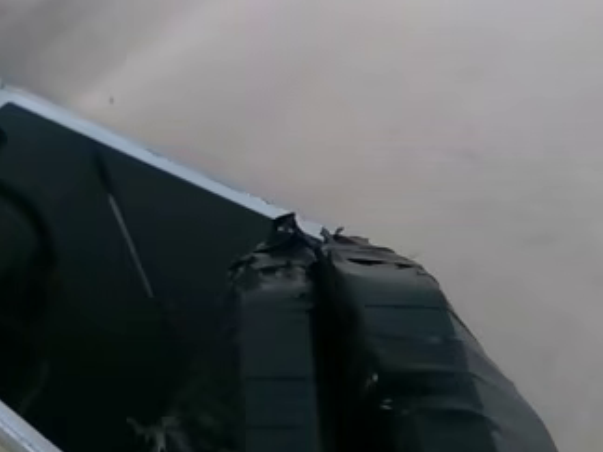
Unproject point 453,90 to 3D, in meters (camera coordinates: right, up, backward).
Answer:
(0.036, 0.033, -0.179)

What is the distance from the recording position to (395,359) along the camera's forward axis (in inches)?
2.58

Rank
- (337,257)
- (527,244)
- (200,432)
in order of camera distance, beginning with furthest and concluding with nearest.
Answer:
(527,244) > (337,257) > (200,432)

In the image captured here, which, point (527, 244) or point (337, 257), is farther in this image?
point (527, 244)

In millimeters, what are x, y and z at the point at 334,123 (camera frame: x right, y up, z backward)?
(7, 23, -169)

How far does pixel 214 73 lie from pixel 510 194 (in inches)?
3.03

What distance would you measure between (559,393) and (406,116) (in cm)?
7.3

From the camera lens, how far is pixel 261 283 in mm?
78

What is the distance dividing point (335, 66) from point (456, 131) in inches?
1.45

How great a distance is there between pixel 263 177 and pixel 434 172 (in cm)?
3.6

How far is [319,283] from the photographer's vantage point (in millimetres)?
81

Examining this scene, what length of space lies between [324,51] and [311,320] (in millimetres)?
130

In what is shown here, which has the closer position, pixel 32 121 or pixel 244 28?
pixel 32 121

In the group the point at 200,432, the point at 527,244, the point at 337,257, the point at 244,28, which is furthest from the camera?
the point at 244,28

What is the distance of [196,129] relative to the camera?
0.166m

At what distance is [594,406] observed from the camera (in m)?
0.123

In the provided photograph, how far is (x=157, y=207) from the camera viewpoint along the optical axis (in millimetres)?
136

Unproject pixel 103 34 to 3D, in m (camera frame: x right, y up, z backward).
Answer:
(-0.054, 0.052, -0.194)

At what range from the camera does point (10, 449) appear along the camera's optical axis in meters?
0.107

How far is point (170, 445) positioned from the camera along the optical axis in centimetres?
6.1

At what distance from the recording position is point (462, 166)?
16.0cm

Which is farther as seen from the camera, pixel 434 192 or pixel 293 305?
pixel 434 192

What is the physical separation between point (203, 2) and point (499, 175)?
0.099m
